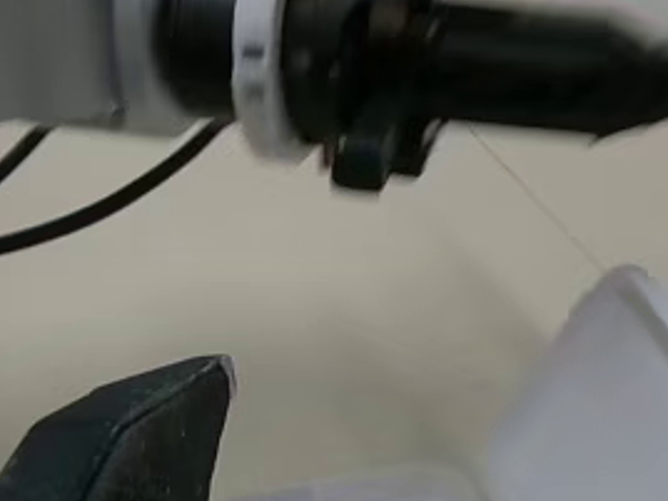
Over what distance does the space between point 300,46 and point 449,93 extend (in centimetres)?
4.1

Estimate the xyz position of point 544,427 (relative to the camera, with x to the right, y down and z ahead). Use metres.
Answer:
(0.064, 0.054, 0.294)

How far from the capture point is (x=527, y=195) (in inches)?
19.88

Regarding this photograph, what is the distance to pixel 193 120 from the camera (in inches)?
10.74

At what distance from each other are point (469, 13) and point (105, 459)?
0.201m

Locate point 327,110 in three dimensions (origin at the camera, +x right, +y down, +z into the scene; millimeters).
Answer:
(-1, -35, 249)

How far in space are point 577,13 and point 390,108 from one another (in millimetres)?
57

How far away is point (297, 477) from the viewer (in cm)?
33.6

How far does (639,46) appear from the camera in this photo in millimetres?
255

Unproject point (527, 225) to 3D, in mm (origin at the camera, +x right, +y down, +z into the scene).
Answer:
(96, -12, 479)

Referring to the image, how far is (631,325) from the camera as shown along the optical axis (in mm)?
270

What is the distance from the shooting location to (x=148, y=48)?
0.256 metres

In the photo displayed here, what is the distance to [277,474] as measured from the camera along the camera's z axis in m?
0.337

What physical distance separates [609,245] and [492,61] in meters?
0.236

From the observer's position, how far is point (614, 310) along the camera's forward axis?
0.278m

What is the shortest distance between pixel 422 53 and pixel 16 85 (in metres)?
0.102

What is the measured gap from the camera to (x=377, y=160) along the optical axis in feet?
0.833

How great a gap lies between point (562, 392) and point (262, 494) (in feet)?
0.347
